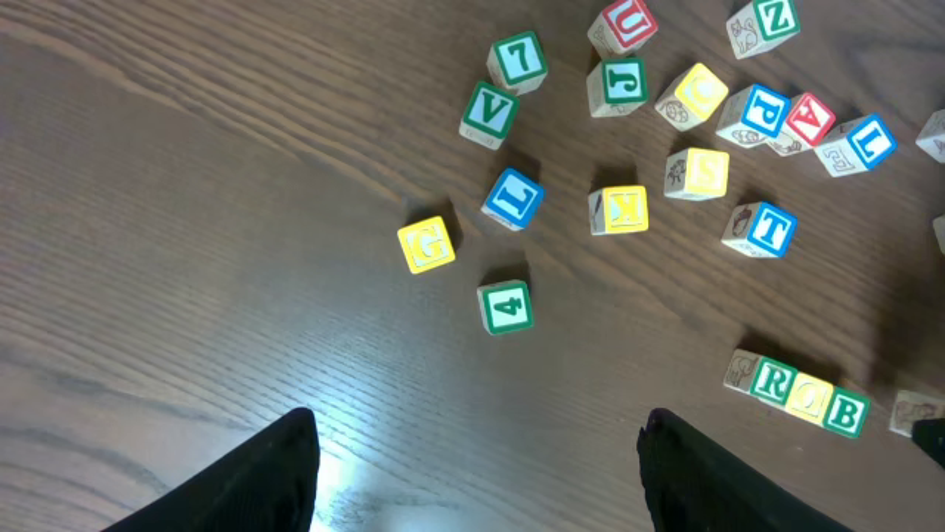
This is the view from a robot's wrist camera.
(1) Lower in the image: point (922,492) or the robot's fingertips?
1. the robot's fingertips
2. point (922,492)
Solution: 2.
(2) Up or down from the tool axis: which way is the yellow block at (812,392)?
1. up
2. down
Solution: 2.
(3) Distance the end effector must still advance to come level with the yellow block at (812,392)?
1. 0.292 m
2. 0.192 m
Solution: 2.
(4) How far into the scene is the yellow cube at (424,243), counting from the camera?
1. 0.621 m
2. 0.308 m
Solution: 2.
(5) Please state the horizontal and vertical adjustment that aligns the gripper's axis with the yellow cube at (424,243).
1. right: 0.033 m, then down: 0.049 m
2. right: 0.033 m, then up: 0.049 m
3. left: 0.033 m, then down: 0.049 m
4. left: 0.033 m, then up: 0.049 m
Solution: 3.
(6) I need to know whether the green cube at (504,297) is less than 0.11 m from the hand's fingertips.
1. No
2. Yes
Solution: 1.
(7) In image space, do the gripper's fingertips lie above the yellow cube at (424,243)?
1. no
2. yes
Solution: 1.
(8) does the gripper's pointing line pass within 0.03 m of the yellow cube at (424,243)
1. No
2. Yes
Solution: 1.
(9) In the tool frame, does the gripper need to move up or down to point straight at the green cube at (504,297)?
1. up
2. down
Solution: 2.
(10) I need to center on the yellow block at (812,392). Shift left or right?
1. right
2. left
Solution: 1.
